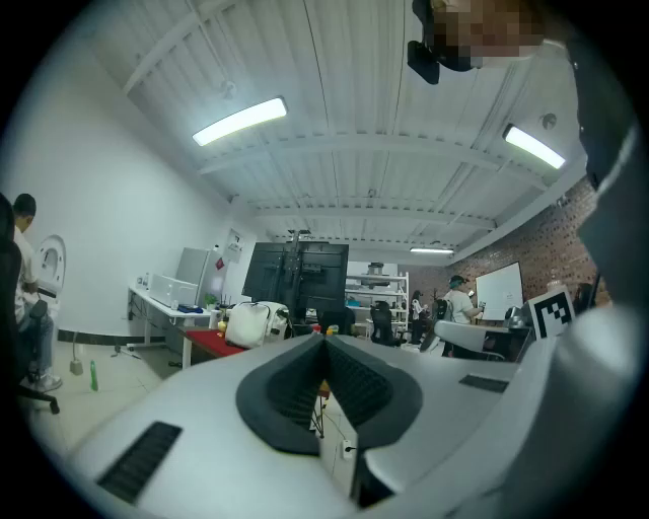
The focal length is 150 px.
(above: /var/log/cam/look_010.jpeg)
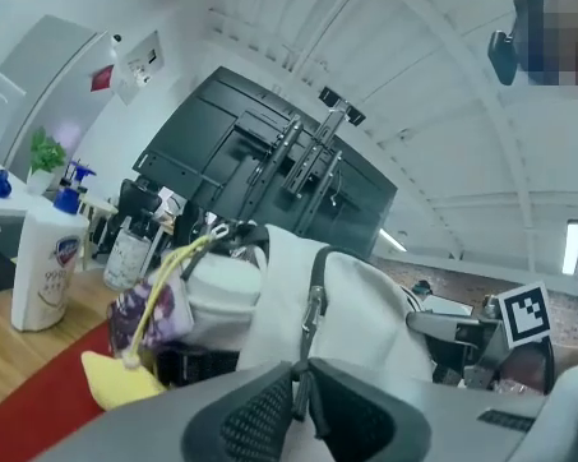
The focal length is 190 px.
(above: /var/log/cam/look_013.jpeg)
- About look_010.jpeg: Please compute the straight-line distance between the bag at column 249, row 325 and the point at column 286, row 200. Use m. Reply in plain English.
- Just about 2.76 m.
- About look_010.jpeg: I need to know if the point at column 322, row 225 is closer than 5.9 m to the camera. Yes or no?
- Yes.
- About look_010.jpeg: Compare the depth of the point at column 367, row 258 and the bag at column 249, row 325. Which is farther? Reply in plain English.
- It would be the point at column 367, row 258.
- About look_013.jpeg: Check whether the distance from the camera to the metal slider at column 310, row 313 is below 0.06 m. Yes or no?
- No.
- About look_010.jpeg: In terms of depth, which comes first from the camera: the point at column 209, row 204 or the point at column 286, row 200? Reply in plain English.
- The point at column 209, row 204 is closest.
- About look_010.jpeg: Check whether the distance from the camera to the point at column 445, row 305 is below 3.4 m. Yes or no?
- Yes.
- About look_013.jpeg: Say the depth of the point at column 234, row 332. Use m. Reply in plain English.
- Its depth is about 0.12 m.
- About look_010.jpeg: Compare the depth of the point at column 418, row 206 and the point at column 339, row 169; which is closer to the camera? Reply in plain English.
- Going with the point at column 339, row 169.
